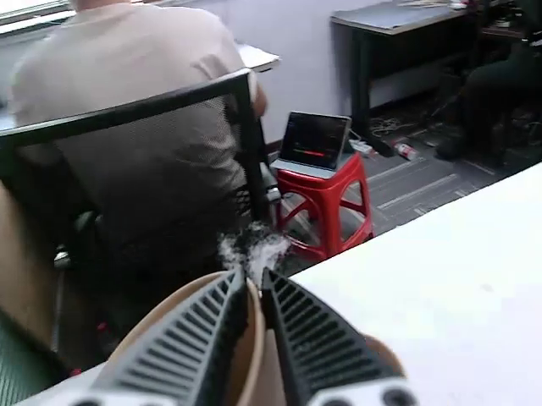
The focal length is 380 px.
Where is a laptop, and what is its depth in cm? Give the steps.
Position in the image: (314, 145)
Edges: (283, 138), (350, 150)
Apparent size = sqrt((350 - 283)^2 + (150 - 138)^2) = 68 px
Real size ≈ 25.1 cm
Depth = focal length * real size / apparent size = 380 * 25.1 / 68 = 140.3 cm
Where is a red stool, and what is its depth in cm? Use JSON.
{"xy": [326, 199], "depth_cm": 132.8}
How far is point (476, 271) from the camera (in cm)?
52.2
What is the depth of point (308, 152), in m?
1.386
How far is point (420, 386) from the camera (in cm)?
41.4
